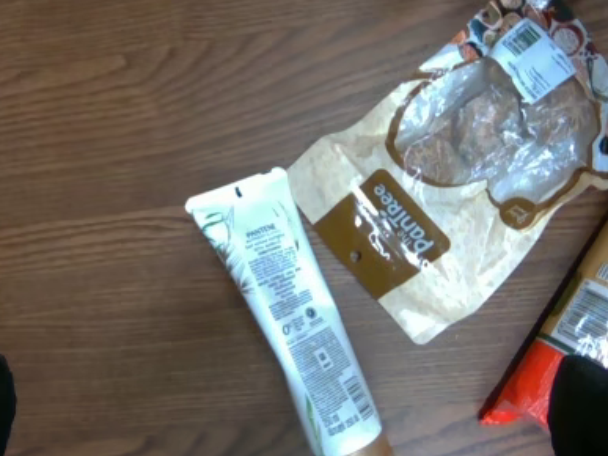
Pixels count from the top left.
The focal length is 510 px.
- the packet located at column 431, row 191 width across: 13 cm
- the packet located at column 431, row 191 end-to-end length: 22 cm
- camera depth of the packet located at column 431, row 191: 33 cm
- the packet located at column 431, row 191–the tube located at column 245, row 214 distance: 12 cm
